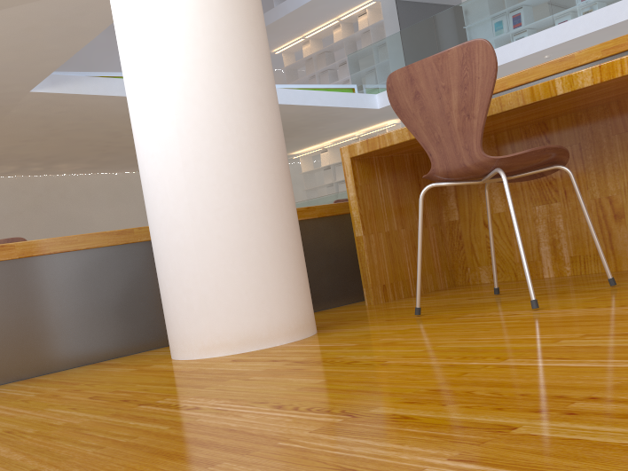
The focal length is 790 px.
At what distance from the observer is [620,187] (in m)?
2.58

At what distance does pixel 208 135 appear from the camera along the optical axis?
6.88 feet

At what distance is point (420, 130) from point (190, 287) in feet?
2.52

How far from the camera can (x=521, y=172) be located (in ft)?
7.53

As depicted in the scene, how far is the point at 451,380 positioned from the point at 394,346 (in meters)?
0.50

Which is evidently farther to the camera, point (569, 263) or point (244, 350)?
point (569, 263)

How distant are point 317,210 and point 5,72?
6206mm

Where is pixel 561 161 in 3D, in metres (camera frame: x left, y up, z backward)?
(-0.69, 0.21, -2.20)

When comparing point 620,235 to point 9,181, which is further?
point 9,181

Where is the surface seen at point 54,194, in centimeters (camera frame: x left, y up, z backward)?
(446, 70, -1362)

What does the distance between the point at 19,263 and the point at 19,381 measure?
0.35 meters

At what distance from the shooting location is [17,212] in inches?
520

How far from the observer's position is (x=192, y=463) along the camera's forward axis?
0.98 meters

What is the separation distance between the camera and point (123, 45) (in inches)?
86.5

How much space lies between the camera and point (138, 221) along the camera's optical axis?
14.5m

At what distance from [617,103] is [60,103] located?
8.21 meters

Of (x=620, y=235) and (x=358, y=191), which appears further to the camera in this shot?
(x=358, y=191)

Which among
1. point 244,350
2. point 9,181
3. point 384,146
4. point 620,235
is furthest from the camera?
point 9,181

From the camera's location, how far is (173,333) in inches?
85.9

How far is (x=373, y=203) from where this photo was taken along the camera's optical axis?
297 cm

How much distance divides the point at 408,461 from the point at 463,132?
1.39 m

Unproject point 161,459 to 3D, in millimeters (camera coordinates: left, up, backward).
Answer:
(201, -295, -1033)

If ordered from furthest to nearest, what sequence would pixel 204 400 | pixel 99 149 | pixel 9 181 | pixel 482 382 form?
pixel 9 181 > pixel 99 149 > pixel 204 400 > pixel 482 382
